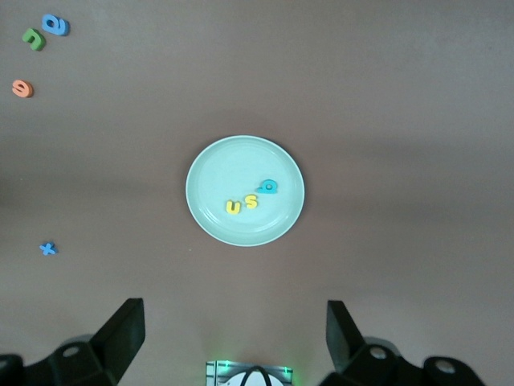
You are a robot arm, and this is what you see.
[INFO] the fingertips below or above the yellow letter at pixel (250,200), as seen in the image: below
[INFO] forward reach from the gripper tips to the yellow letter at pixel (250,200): 0.379 meters
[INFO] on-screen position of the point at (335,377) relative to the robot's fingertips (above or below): below
